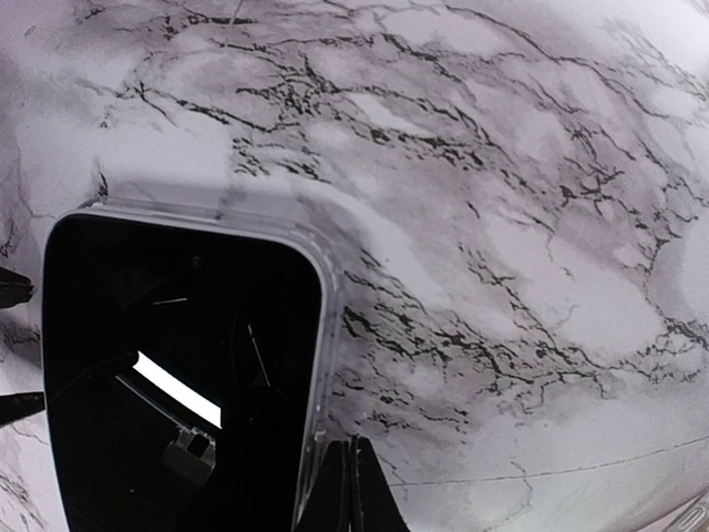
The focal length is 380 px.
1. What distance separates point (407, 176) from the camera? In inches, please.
About 3.6 in
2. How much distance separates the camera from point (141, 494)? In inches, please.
About 3.7 in
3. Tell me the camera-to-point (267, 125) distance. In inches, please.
About 3.6 in
